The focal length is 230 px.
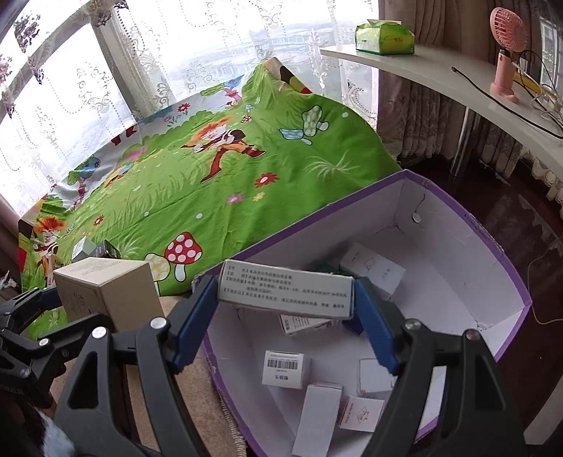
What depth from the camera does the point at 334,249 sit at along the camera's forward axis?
12.26 inches

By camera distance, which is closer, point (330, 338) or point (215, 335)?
point (215, 335)

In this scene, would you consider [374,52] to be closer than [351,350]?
No

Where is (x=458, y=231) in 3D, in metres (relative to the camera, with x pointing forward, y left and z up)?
(0.214, -0.218, -0.006)

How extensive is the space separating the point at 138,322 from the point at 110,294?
0.097 feet

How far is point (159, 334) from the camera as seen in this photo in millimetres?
68

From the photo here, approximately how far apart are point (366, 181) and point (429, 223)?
0.112m

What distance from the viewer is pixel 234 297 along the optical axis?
0.112 m

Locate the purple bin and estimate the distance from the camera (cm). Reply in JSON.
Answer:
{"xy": [467, 218], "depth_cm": 19.5}

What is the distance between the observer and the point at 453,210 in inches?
8.36

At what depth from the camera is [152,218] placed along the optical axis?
0.329 m

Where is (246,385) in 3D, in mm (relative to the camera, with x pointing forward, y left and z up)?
(196, 38, -168)

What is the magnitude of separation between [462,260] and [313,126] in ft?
1.011

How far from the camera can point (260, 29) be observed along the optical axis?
0.489 m

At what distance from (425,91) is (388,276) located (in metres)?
0.923

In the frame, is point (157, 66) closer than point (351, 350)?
No

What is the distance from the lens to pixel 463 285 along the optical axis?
22.7 cm

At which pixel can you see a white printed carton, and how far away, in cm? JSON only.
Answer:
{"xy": [285, 293], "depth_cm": 11.1}

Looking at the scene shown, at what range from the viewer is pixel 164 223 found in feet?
1.027
